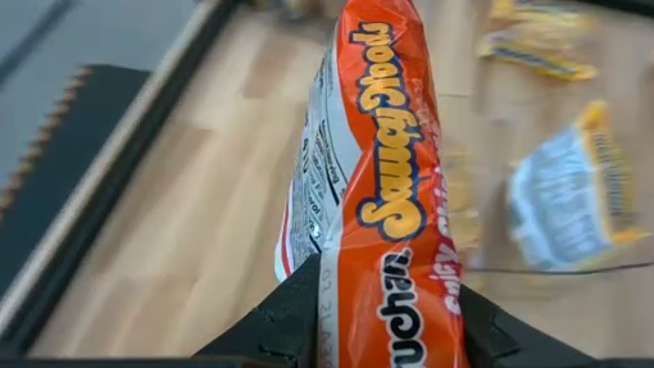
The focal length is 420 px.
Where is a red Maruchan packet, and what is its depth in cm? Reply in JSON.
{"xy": [366, 210], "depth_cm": 8.4}
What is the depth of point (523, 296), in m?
0.371
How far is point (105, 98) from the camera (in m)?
1.441
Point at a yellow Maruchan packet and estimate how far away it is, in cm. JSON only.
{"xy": [539, 33], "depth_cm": 50.8}
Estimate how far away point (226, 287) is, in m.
0.352
